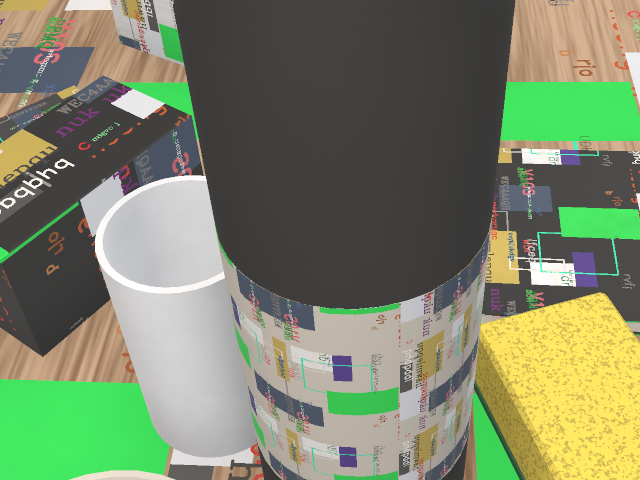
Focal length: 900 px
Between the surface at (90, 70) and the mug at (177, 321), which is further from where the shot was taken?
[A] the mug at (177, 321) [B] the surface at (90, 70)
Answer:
[B]
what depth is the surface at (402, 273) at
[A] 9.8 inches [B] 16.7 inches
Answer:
[A]
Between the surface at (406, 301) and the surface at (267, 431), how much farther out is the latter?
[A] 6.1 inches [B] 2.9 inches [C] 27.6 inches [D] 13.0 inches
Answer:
[B]
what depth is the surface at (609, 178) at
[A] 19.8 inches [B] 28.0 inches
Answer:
[A]
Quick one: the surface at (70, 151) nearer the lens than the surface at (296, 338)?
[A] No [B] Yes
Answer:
[A]
